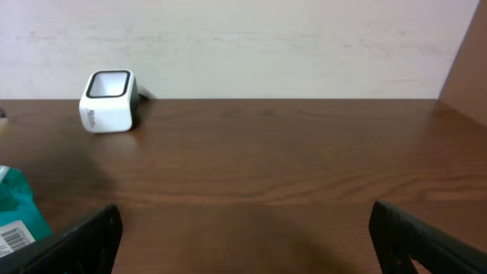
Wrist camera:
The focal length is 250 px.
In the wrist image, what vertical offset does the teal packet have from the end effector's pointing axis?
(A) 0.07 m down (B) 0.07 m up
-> A
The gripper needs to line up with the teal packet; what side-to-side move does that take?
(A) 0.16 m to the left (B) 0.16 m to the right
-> A
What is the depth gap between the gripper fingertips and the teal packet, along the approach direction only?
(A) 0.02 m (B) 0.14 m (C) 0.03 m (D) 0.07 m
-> D
